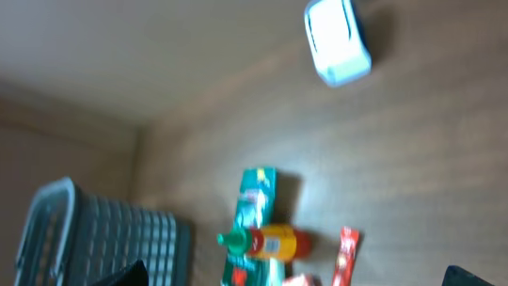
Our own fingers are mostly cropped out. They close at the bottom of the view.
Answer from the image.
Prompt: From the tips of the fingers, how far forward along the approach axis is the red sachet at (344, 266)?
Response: roughly 30.3 cm

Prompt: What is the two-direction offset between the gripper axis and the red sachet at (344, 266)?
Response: 7.7 cm right; 27.0 cm down

